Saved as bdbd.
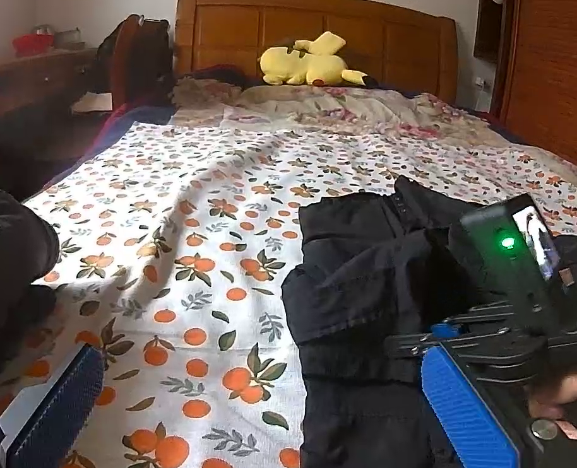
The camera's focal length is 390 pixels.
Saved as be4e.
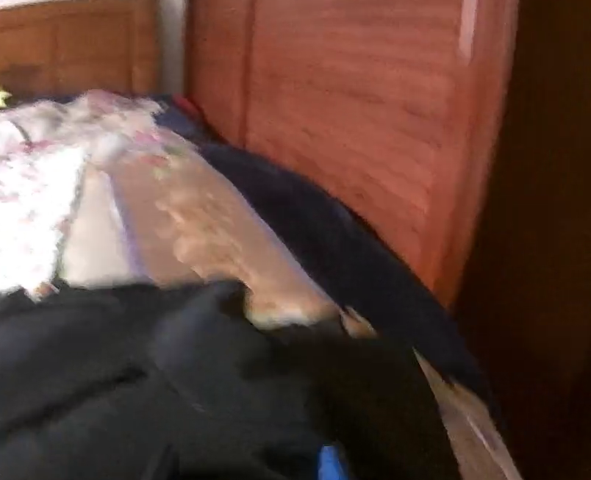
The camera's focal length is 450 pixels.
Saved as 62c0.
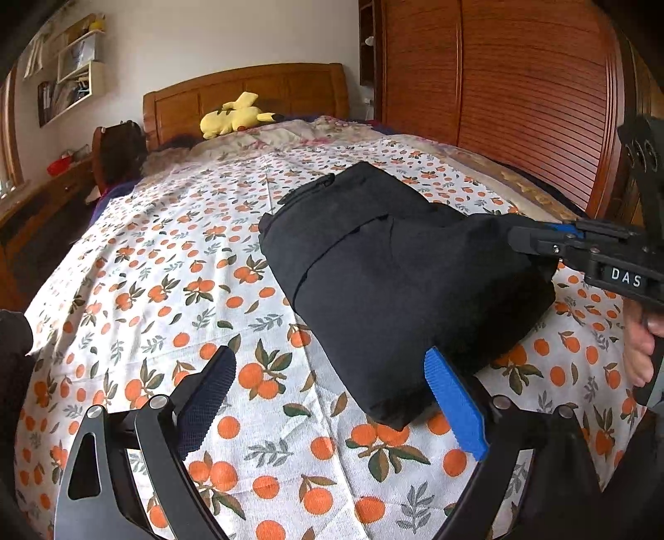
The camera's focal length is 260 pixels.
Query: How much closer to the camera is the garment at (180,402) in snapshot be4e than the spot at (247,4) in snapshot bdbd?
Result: 1538 millimeters
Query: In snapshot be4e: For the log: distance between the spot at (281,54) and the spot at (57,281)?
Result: roughly 569 millimeters
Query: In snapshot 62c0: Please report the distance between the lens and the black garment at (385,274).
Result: roughly 181 millimeters
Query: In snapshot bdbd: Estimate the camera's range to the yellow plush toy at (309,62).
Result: roughly 1639 millimeters
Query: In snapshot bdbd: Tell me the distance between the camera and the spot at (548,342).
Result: roughly 172 millimeters
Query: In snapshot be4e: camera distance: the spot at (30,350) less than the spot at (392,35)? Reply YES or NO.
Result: YES
